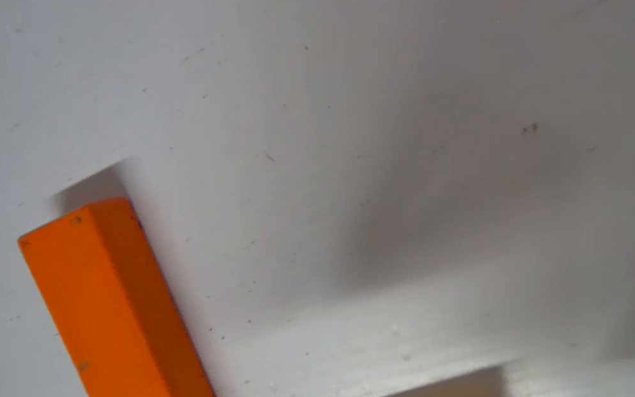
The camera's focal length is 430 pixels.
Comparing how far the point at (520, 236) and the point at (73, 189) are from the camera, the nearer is the point at (520, 236).
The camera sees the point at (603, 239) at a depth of 9.7 centimeters.
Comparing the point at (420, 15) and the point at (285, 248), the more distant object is the point at (285, 248).
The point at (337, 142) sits 12.1 centimeters from the camera.
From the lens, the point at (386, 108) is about 11.4 centimeters away.
